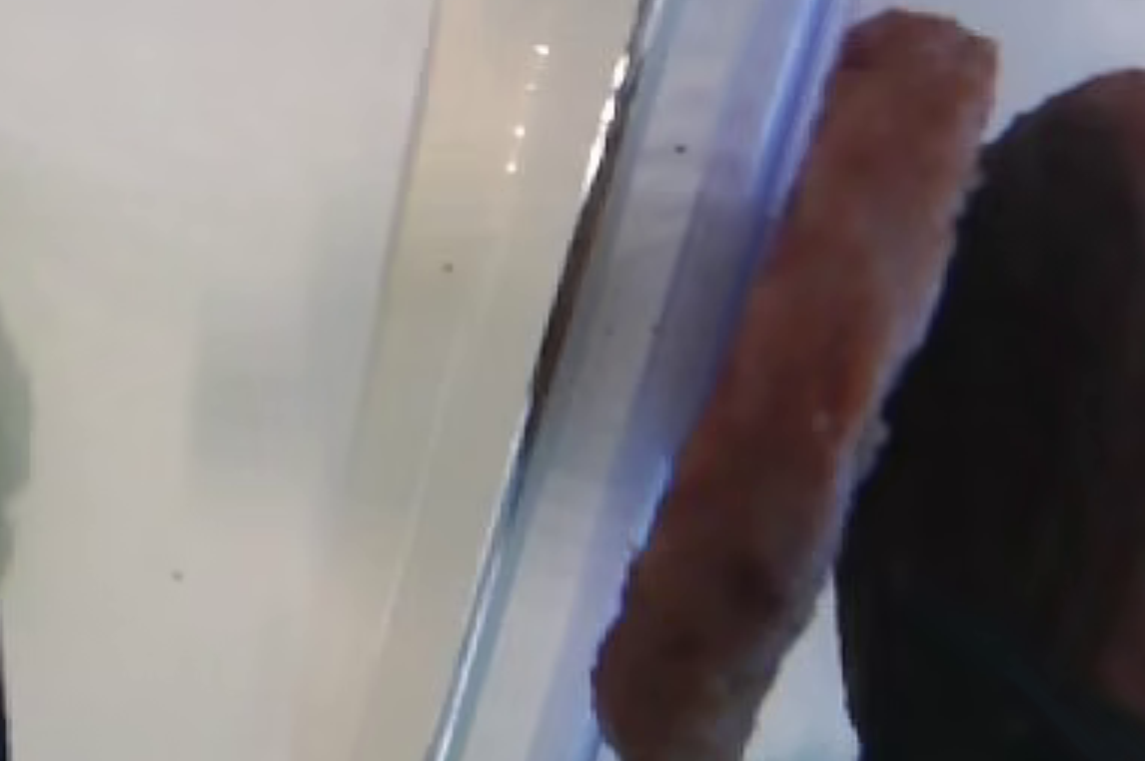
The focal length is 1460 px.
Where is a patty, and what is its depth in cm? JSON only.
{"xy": [732, 567], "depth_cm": 12.9}
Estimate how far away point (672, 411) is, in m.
0.222
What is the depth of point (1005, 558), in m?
0.153
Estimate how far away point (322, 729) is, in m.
0.235
